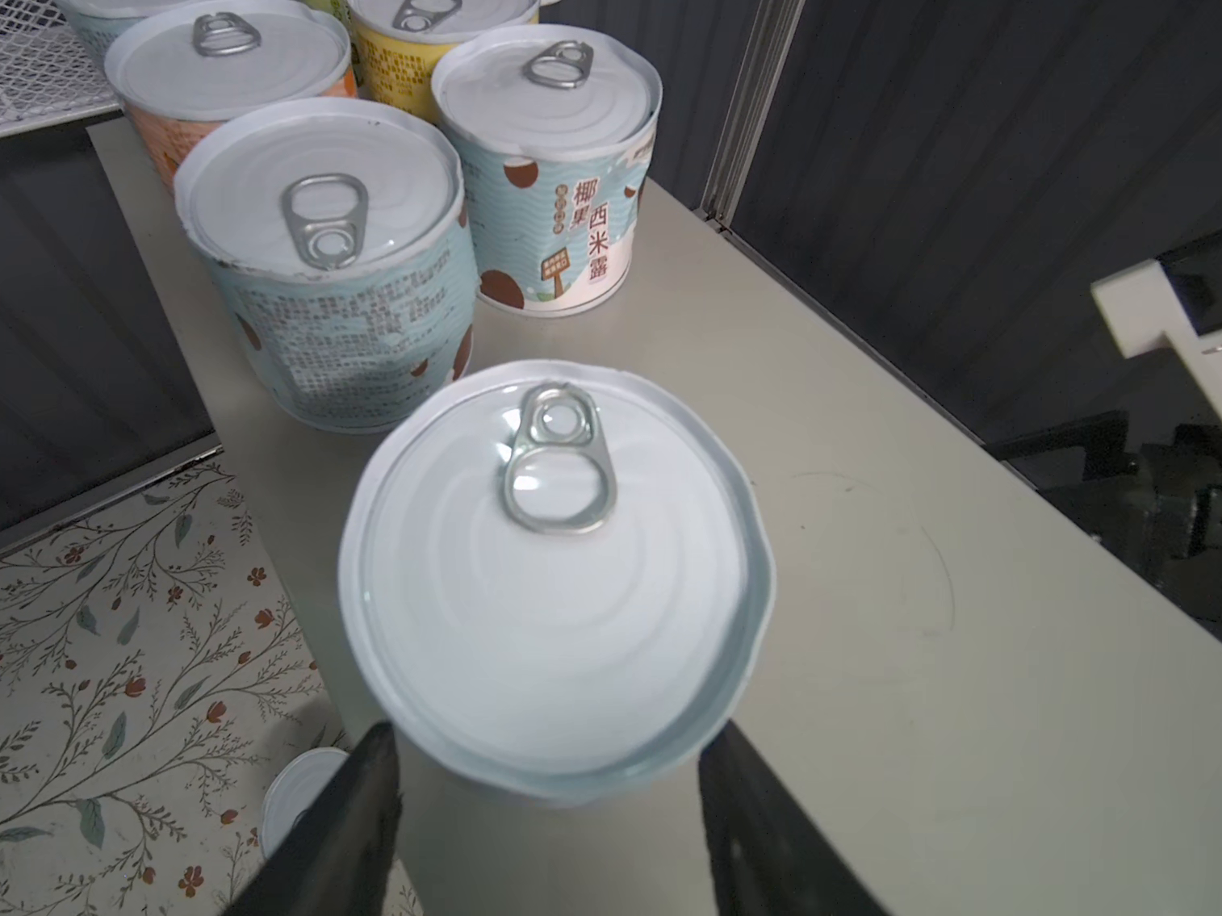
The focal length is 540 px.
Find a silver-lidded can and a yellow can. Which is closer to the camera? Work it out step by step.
Silver-lidded can: at (319, 191), depth ≈ 14.7 cm
Yellow can: at (421, 0), depth ≈ 20.9 cm
Comparison: 14.7 < 20.9
Closer to the camera: silver-lidded can
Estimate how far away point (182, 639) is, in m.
0.477
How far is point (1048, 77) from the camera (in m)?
0.486
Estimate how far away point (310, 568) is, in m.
0.156
